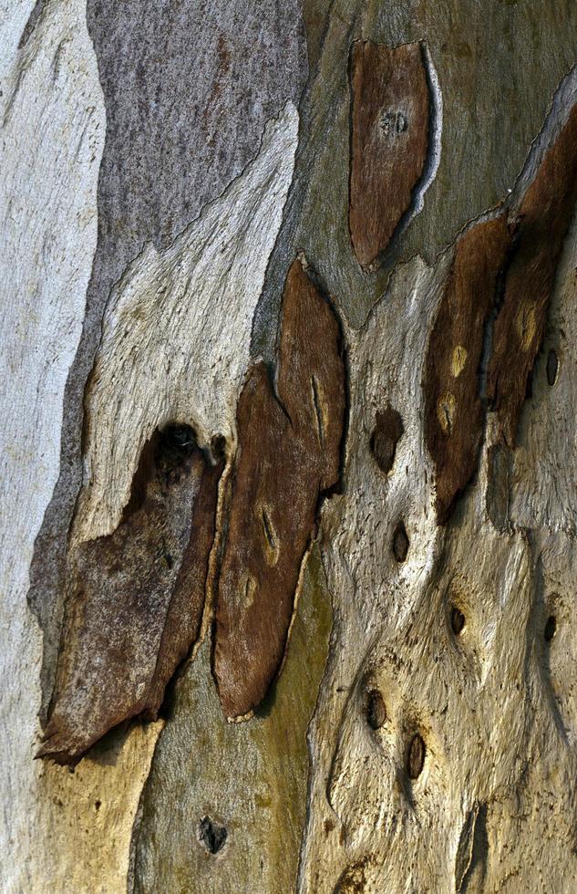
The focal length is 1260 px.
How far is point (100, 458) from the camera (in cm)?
54.1
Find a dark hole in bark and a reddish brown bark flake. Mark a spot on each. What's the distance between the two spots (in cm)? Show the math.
Dark hole in bark: at (386, 438), depth ≈ 55.5 cm
Reddish brown bark flake: at (276, 494), depth ≈ 53.9 cm
Offset across the image ≈ 5.4 cm
Depth offset = 55.5 - 53.9 = 1.6 cm
Total distance = √(offset across the image² + depth offset²) = √(5.4² + 1.6²) = 5.6 cm
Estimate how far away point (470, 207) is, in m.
0.56
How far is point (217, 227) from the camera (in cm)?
54.4
